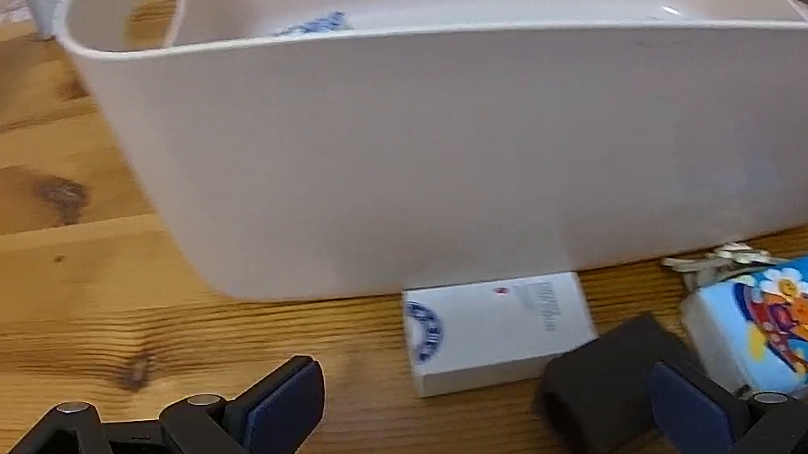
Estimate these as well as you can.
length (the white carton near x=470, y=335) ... 6 centimeters
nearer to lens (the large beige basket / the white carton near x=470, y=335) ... the large beige basket
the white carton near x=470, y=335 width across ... 3 centimeters
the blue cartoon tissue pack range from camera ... 18 centimeters
